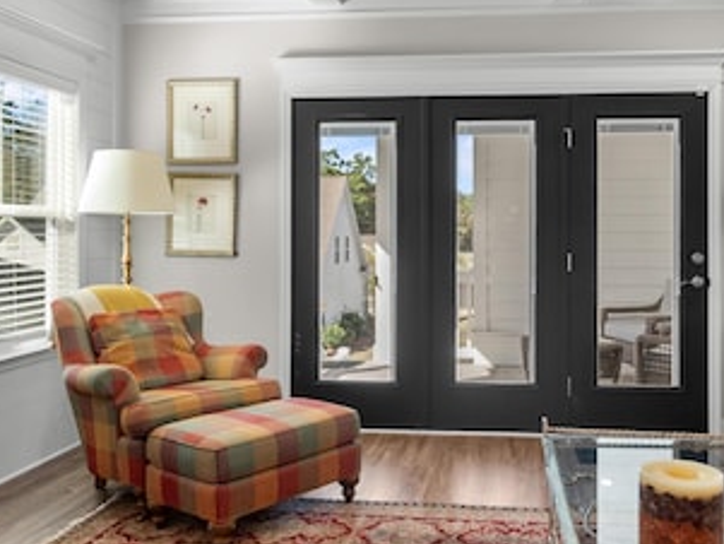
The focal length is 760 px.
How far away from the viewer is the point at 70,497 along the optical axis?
3.49 meters

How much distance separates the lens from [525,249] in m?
4.27

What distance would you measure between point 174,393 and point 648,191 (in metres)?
2.67

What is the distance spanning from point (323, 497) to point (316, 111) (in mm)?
2180

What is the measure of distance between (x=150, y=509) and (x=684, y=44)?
3493 mm

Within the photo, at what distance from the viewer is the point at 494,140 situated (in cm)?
427

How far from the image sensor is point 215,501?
2821mm

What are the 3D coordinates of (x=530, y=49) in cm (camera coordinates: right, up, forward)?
(96, 126, 419)

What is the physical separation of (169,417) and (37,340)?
1258mm

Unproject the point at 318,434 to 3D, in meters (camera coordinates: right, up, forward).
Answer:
(-0.16, -0.64, 3.12)

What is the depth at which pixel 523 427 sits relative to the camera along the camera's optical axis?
4.32m

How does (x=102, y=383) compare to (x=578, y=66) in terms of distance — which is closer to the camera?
(x=102, y=383)

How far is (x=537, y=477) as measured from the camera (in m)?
3.56

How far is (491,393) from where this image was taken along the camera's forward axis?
433cm

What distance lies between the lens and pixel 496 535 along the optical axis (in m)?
2.86

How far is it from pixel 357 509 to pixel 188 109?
2.57 m

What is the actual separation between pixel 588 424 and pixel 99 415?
8.31ft

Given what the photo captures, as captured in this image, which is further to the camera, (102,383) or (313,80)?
(313,80)

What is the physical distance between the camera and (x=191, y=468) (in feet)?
9.42

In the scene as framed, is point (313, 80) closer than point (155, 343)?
No

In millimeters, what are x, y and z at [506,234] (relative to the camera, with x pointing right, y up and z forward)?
(830, 214, 4286)
